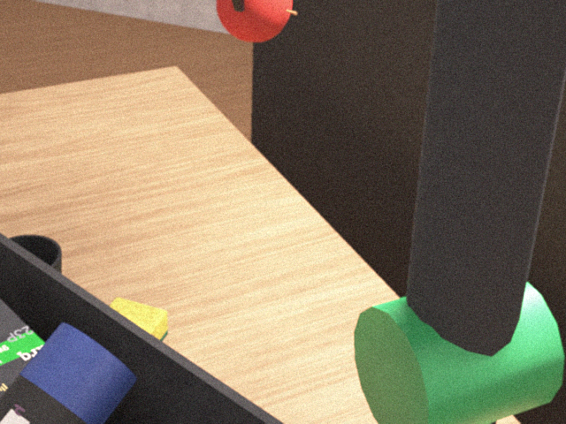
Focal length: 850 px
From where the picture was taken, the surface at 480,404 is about 22.5 in away.
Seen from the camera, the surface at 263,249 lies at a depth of 39.5 in.
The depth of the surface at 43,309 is 27.8 in.
